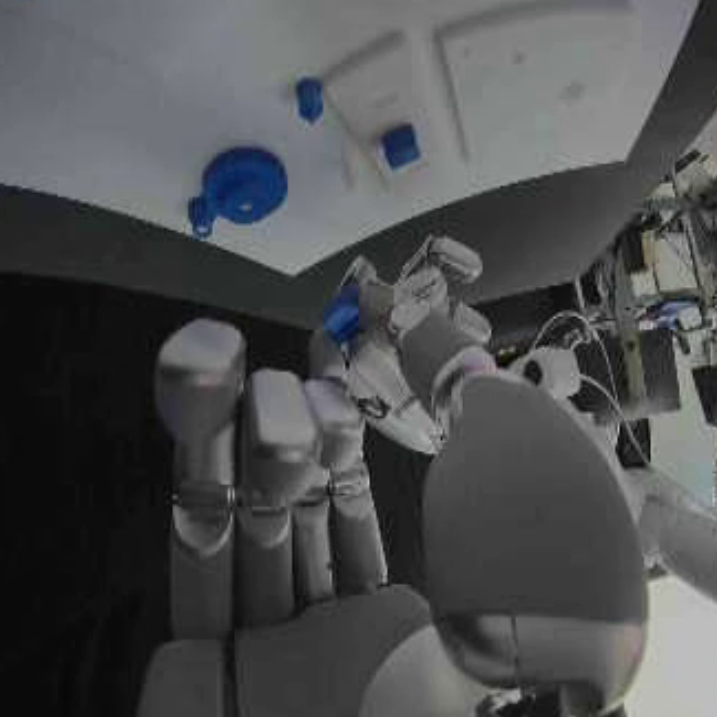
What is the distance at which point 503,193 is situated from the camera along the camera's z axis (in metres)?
0.269

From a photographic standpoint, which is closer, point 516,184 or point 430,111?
point 430,111

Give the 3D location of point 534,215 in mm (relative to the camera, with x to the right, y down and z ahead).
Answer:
(207, -146, 311)

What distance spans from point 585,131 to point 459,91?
0.117 meters

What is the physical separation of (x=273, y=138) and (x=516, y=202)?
0.826 ft

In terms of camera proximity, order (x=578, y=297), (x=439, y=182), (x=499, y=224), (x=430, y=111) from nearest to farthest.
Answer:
(x=430, y=111) → (x=439, y=182) → (x=499, y=224) → (x=578, y=297)

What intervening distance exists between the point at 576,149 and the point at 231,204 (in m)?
0.274

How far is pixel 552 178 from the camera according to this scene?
0.789 ft

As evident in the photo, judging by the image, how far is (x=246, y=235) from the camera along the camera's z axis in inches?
10.23

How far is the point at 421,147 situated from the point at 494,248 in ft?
0.816

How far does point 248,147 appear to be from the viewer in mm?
171

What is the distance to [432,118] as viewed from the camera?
0.173m

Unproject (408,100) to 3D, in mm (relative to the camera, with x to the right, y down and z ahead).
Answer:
(27, -127, 158)

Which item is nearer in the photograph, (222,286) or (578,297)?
(222,286)

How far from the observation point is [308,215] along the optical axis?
10.10 inches

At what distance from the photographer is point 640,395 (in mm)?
854

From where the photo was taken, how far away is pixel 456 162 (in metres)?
0.218

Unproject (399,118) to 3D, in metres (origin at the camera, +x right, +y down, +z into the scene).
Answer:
(0.023, -0.125, 0.171)

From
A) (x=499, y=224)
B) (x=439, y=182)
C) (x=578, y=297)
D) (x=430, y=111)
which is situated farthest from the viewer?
(x=578, y=297)

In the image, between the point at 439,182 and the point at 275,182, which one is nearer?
the point at 275,182

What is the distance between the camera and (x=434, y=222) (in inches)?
12.46

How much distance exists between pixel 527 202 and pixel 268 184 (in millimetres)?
265

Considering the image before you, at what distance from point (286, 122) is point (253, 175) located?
0.117 feet
